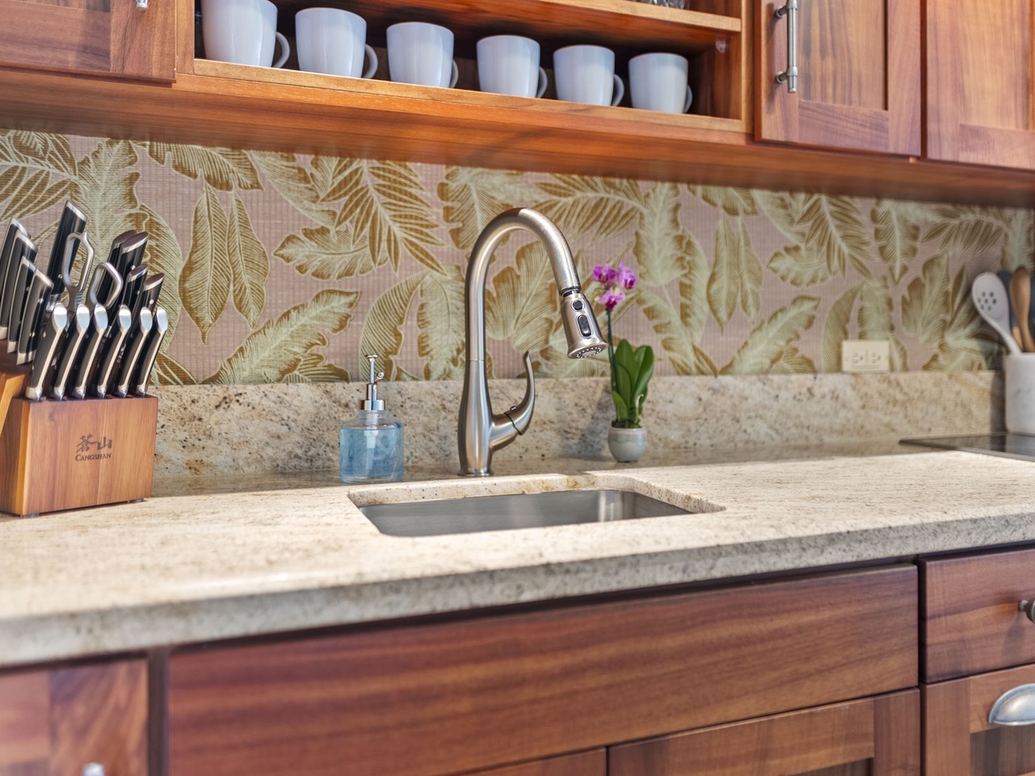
1. What's the straight distance from the sink basin seen at (x=514, y=511) over to the wooden spoon seen at (x=1022, y=307)?
About 3.8 ft
2. From where this photo was taken, how far away is the wooden spoon seen at (x=1022, y=307)?
About 7.0 ft
3. From this vantage point, how far off is the white ceramic mug seen at (x=241, y=30)?
About 4.5 ft
4. How far does the blue glass soap dispenser lie from the point of view of this shot?
About 5.0 ft
5. How much more remote from the camera is the sink basin seen at (x=514, y=511) than pixel (x=135, y=44)?
About 0.8 ft
